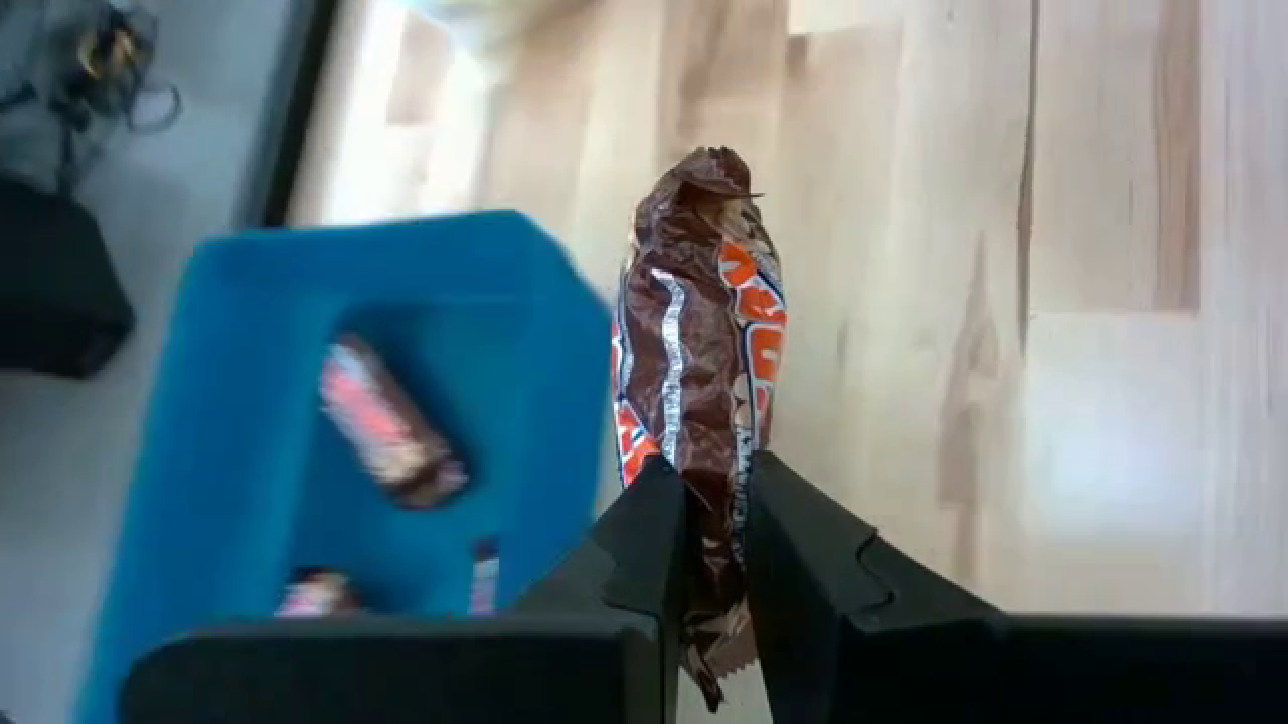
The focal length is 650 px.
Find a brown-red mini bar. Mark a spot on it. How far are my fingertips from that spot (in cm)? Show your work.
Where the fingertips would meet: pixel (710, 482), depth ≈ 11.0 cm
Brown-red mini bar: pixel (695, 342), depth ≈ 10.4 cm
Ahead = object depth − fingertip depth = 10.4 − 11.0 = -0.6 cm
Right of the fingertips ≈ -0.3 cm
Down from the fingertips ≈ -2.3 cm
Straight-line distance = √(ahead² + right² + down²) = √((-0.6)² + (-0.3)² + (-2.3)²) = 2.4 cm
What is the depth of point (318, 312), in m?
0.324
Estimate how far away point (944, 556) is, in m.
0.199
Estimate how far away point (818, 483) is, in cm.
21.9
